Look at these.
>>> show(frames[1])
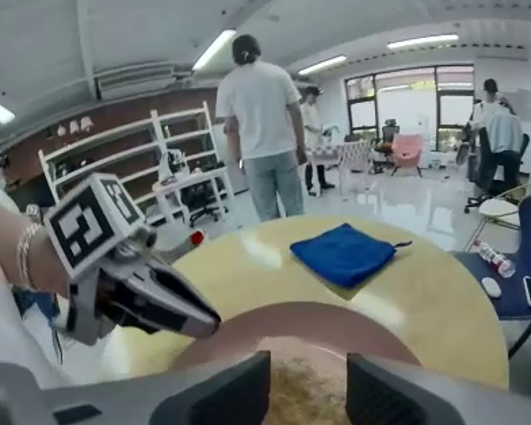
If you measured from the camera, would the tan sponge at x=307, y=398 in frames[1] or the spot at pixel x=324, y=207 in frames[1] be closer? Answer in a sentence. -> That would be the tan sponge at x=307, y=398 in frames[1].
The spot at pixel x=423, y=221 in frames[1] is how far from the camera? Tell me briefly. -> 6.4 ft.
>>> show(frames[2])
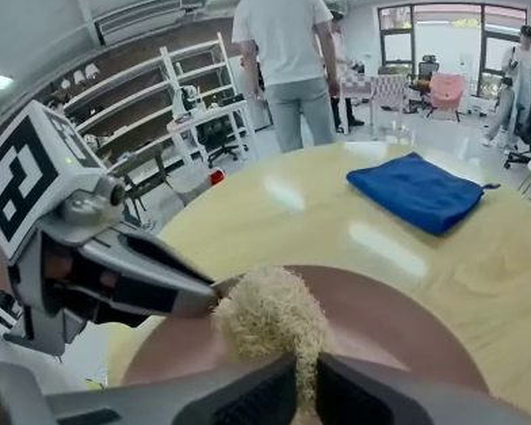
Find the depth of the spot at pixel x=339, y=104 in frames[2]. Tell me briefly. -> About 9.1 ft from the camera.
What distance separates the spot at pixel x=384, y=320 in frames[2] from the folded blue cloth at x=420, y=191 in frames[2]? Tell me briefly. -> Somewhere around 0.6 ft.
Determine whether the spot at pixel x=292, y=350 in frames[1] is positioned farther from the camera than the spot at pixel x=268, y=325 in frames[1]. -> No
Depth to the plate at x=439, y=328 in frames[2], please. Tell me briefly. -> 0.3 ft or so.
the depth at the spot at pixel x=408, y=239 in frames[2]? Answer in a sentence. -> That's 0.6 ft.
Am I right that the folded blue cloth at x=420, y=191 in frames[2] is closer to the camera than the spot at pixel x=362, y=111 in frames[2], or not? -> Yes
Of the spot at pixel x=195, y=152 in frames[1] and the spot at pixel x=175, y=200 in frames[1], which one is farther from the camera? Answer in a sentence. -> That's the spot at pixel x=195, y=152 in frames[1].
